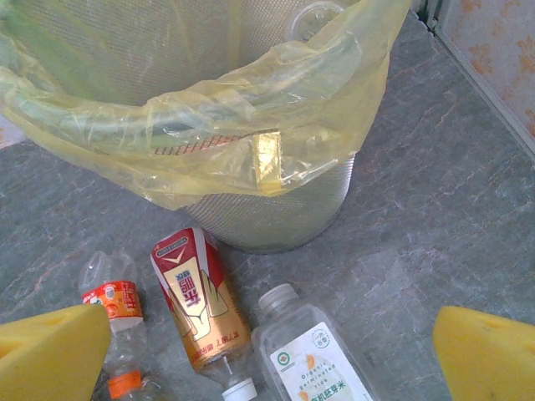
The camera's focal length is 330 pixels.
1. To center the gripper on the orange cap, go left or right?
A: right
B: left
B: left
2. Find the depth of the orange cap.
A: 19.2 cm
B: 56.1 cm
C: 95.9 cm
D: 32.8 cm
D: 32.8 cm
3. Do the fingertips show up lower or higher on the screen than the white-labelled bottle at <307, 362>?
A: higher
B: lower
A: higher
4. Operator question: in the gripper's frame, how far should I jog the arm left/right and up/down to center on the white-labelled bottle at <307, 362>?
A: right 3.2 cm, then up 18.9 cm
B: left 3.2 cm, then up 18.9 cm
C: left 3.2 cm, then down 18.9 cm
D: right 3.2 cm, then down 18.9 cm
D: right 3.2 cm, then down 18.9 cm
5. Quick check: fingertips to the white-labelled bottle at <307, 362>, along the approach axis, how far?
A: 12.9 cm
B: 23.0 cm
A: 12.9 cm
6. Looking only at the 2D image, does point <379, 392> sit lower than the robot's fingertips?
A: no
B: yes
B: yes
